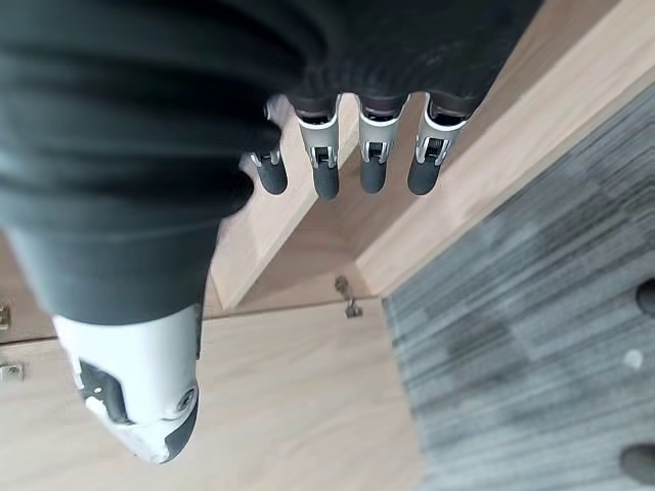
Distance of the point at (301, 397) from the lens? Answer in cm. ~57 cm
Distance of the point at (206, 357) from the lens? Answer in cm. ~48 cm
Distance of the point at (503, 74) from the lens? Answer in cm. ~58 cm
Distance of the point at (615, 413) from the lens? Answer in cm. ~53 cm
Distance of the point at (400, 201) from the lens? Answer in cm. ~73 cm
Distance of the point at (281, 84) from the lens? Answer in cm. ~6 cm
